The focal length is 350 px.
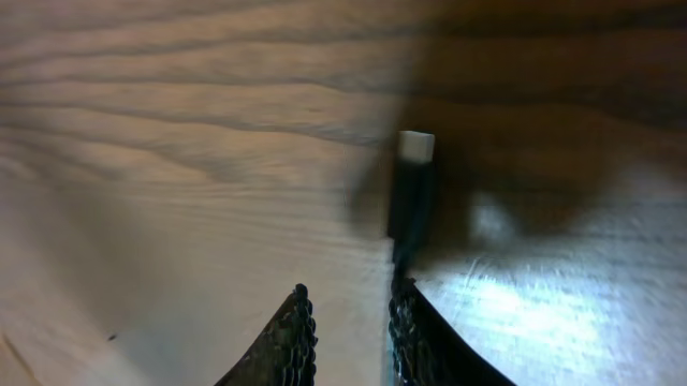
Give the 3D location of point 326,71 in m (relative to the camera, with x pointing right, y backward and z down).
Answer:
(-0.004, -0.092, -0.032)

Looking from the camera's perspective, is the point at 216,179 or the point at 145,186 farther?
the point at 145,186

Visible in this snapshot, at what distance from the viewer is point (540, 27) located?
66mm

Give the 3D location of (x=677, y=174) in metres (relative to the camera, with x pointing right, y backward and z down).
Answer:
(0.064, -0.066, -0.003)

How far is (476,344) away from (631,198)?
0.198ft

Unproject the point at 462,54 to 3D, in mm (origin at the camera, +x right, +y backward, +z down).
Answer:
(26, -75, -30)

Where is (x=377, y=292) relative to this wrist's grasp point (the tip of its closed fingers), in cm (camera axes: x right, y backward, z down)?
(1.3, -2.2, -0.1)

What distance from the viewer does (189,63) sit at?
11.4 cm

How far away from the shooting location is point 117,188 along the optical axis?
6.87 inches

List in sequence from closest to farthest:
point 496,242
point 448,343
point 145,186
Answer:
point 448,343 < point 496,242 < point 145,186

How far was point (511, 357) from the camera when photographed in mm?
102

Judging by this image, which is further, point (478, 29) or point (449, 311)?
point (449, 311)

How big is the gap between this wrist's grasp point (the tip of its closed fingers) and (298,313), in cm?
1.5

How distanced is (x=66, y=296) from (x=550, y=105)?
1.263ft

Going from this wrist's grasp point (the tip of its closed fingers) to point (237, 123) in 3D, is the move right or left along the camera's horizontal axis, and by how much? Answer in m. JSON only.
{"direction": "left", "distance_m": 0.034}

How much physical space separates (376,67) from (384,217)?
0.04m

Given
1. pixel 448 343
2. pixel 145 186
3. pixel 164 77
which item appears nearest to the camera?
pixel 448 343

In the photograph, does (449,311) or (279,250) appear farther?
(279,250)

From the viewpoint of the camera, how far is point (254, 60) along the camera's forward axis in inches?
3.98

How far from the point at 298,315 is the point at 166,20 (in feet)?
0.33

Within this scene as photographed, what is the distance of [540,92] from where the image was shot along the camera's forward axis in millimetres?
71

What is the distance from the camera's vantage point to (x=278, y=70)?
9.9 centimetres

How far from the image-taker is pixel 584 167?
0.239ft

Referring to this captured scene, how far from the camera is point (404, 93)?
0.08m

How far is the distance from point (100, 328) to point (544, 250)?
0.35m

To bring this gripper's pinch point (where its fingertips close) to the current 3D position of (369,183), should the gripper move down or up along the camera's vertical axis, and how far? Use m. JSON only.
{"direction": "up", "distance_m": 0.037}

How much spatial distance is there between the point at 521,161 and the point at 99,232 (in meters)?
0.23
